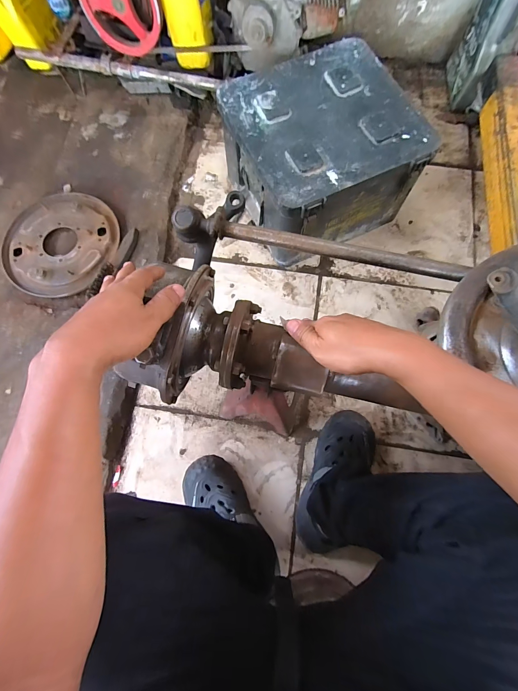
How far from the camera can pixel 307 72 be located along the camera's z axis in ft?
2.171

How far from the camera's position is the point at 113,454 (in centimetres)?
64.3

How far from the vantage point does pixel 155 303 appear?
0.290m

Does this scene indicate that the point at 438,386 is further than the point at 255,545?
No

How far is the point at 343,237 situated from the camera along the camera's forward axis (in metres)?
0.784

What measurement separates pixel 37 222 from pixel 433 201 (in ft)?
3.448

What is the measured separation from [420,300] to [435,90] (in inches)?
26.76

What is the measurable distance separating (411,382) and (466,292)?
0.196m

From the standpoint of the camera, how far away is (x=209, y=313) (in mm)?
401

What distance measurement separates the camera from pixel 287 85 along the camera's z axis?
655mm

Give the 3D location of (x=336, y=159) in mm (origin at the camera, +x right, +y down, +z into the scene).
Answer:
(158, -376, 612)

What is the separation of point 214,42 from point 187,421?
94.5cm

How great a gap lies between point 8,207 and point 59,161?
0.187 m

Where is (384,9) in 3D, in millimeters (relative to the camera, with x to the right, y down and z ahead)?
(344, -919, 839)

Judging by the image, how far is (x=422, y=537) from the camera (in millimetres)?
313

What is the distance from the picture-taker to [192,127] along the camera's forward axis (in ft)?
2.912

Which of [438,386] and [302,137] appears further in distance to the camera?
[302,137]

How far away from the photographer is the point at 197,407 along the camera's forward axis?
686 mm

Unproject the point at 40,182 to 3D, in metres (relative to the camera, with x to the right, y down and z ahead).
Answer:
(-0.596, -0.443, 0.824)

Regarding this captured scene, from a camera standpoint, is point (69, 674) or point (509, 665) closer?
point (69, 674)

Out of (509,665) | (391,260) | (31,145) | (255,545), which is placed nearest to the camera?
(509,665)

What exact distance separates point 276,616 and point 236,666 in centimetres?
6.2

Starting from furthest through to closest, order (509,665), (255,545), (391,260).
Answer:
(255,545), (391,260), (509,665)
